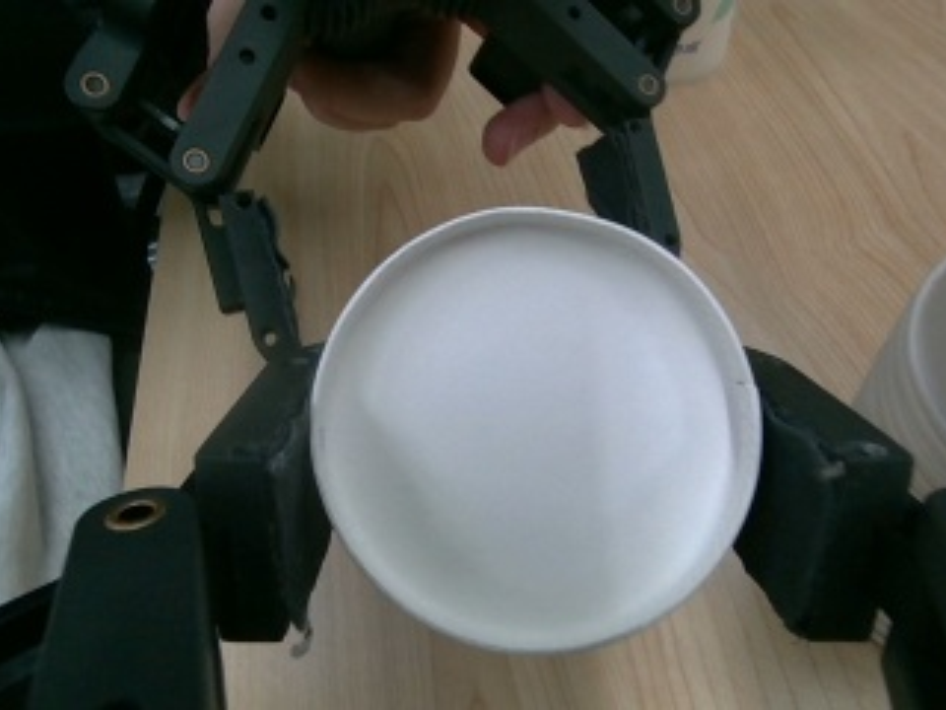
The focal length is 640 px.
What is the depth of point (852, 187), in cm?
26.0
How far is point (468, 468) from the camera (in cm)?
8.0
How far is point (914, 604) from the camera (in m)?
0.065
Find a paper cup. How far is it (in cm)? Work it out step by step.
Location: (536, 418)
Endpoints: (314, 428), (758, 428)
Span in pixels = 758 - 314 = 444 px
True span: about 5.4 cm
Distance from the camera = focal length * true span / span in pixels = 640 * 5.4 / 444 = 7.8 cm
